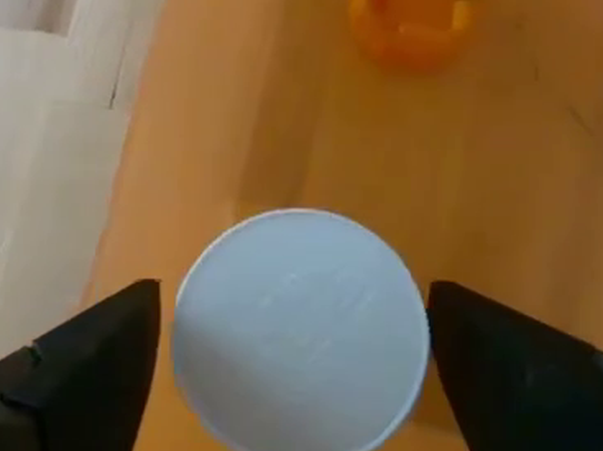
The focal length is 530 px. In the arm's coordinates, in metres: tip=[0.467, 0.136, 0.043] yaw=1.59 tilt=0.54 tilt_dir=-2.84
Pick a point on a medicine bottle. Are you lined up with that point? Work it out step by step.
Medicine bottle: at (299, 335)
Going straight down, the gripper lands at: (305, 307)
Offset right in the image ~ 0.000 m
Offset up in the image ~ -0.006 m
Image right, in the arm's axes = (cos(yaw), sin(yaw)) = (cos(1.59), sin(1.59)) = (-0.019, 1.000)
Image up, in the arm's axes = (-sin(yaw), cos(yaw)) = (-1.000, -0.019)
Move = offset right * image right + offset up * image up = 0.000 * (-0.019, 1.000) + (-0.006) * (-1.000, -0.019) = (0.006, 0.000) m
New position = tip + move = (0.467, 0.136) + (0.006, 0.000) = (0.473, 0.136) m
Length of the move = sqrt(0.006**2 + 0.000**2) = 0.006 m
Lined up (within 0.02 m)? 0.006 < 0.02, so yes
